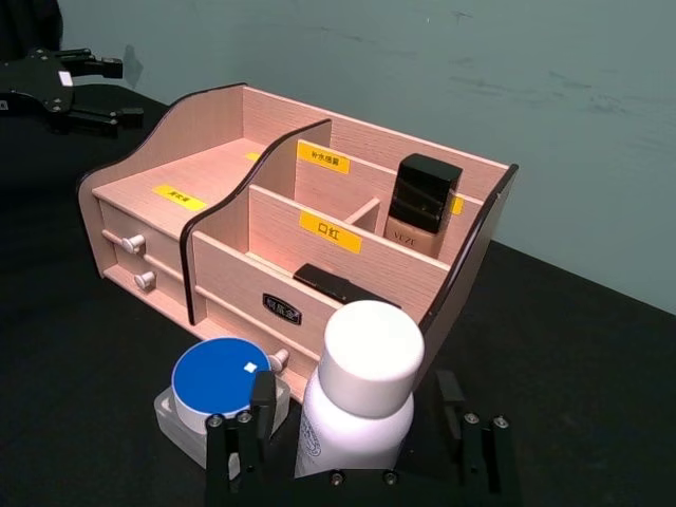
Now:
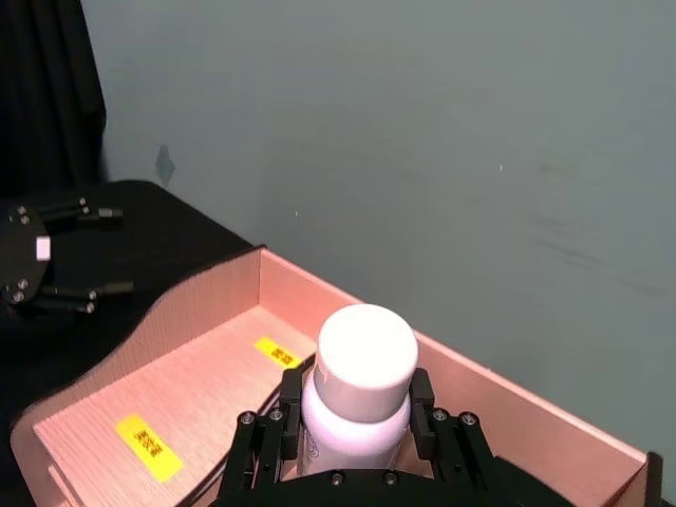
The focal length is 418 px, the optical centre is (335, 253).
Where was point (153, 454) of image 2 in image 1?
[184, 200]
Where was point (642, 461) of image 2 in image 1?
[506, 168]
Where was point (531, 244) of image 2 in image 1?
[452, 82]
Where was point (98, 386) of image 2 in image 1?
[133, 171]
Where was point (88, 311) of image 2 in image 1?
[112, 123]
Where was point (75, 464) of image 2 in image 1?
[131, 204]
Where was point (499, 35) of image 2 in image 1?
out of view
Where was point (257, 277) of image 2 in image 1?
[240, 110]
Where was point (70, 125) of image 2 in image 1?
[25, 30]
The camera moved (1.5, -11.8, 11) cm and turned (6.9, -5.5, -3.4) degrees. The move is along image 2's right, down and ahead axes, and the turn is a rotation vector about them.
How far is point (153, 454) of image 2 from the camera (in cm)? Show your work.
In image 1: (184, 200)
Lens distortion: small
With the camera's turn undone = (184, 200) rotated by (-6.9, 5.5, 3.4) degrees = (231, 244)
Shift in y = 244 - 454 = -210 px
Pixels from centre = 244 - 253 = -9 px
Depth = (focal length * move down - pixels from centre * move ahead) / shift = (418 * (-11.8) - (-9) * 11) / (-210) = (-4932.4 - (-99)) / (-210) = -4833.4 / (-210) = 23.0 cm
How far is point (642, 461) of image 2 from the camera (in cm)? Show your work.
In image 1: (506, 168)
Lens distortion: small
With the camera's turn undone = (506, 168) rotated by (-6.9, 5.5, 3.4) degrees = (555, 228)
Shift in y = 228 - 461 = -233 px
Pixels from centre = 228 - 253 = -25 px
Depth = (focal length * move down - pixels from centre * move ahead) / shift = (418 * (-11.8) - (-25) * 11) / (-233) = (-4932.4 - (-275)) / (-233) = -4657.4 / (-233) = 20.0 cm
